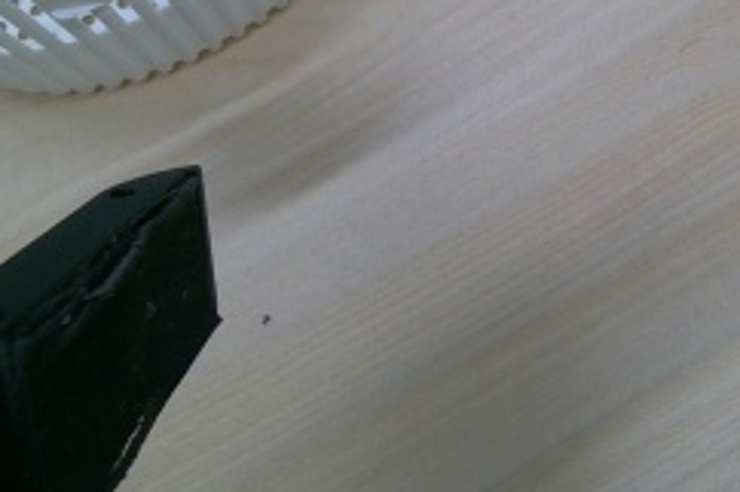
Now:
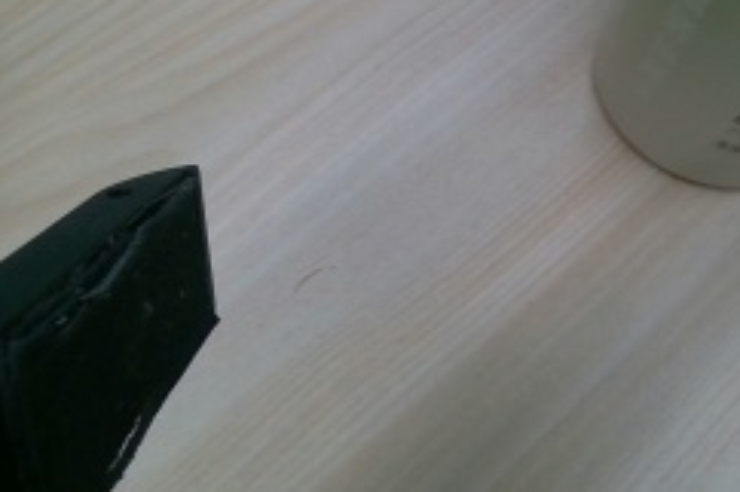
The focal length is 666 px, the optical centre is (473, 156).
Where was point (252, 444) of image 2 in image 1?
[642, 172]
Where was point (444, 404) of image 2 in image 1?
out of view
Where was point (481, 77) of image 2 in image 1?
out of view
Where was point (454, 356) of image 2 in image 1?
out of view
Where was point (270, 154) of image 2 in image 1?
out of view
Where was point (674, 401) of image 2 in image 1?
out of view
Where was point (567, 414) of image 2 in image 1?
out of view
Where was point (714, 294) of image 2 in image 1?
out of view
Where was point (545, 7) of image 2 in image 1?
out of view
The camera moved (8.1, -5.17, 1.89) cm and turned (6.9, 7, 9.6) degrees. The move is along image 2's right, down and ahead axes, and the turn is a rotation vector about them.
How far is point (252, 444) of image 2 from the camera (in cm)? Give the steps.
Same point in image 1: (642, 172)
Lens distortion: small
With the camera's turn undone = (642, 172) rotated by (-6.9, -7, -9.6) degrees = (566, 230)
Parallax in x = 566 - 252 = 314 px
Pixels from centre = 566 - 473 = 93 px
Depth = (focal length * move right - pixels from centre * move ahead) / parallax = (666 * 8.1 - 93 * 1.89) / 314 = (5394.6 - 175.77) / 314 = 5218.83 / 314 = 16.6 cm
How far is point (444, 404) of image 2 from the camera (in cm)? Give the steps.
Same point in image 1: out of view, so can't triangulate
Depth ≈ 17.1 cm
